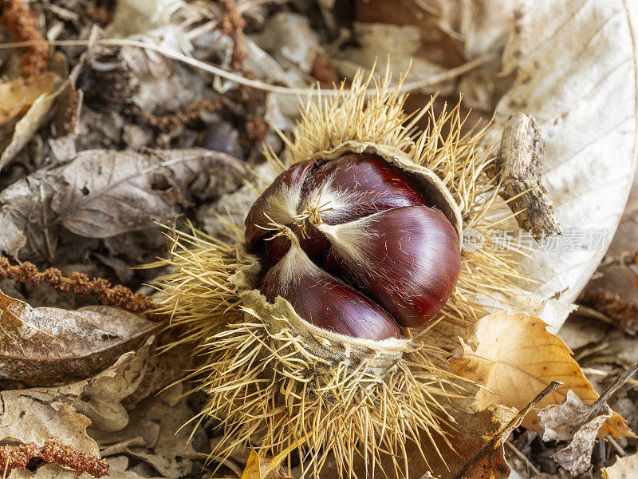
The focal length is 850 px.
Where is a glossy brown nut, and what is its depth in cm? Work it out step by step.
Position in the image: (399, 260)
Opposite edges: (320, 227), (455, 281)
Size in pixels = sqrt((455 - 320)^2 + (281 - 227)^2) = 145 px
Real size: about 2.7 cm
Distance = focal length * real size / size in pixels = 850 * 2.7 / 145 = 15.8 cm
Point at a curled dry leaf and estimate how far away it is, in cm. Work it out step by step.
Position in the image: (137, 187)
Opposite edges: (51, 204), (242, 168)
Size in pixels = sqrt((242 - 51)^2 + (204 - 168)^2) = 194 px
Real size: about 4.5 cm
Distance = focal length * real size / size in pixels = 850 * 4.5 / 194 = 19.7 cm
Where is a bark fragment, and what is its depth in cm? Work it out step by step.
Position in the image: (525, 177)
Opposite edges: (513, 113), (538, 239)
Size in pixels = sqrt((538 - 513)^2 + (239 - 113)^2) = 128 px
Real size: about 2.6 cm
Distance = focal length * real size / size in pixels = 850 * 2.6 / 128 = 17.3 cm
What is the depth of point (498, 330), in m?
0.164
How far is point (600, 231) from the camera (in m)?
0.187
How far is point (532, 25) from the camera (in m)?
0.205
